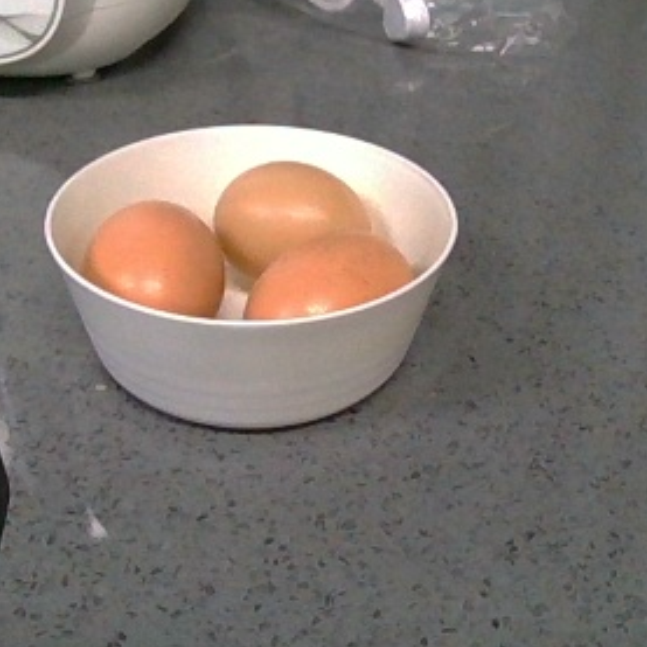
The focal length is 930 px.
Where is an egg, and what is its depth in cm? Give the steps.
Pixel: (152, 255)
Opposite edges: (97, 234), (223, 276)
Size in the image = √((223 − 97)² + (276 − 234)²) = 133 px
Actual size ≈ 3.9 cm
Depth = focal length × actual size ÷ size in the image = 930 × 3.9 ÷ 133 = 27.3 cm
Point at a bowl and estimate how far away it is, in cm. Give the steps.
Pixel: (230, 372)
Opposite edges: (64, 276), (437, 276)
Size in the image = 437 − 64 = 373 px
Actual size ≈ 9.7 cm
Depth = focal length × actual size ÷ size in the image = 930 × 9.7 ÷ 373 = 24.2 cm
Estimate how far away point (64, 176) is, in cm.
39.5
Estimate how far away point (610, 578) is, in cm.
21.8
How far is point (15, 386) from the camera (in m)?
0.28
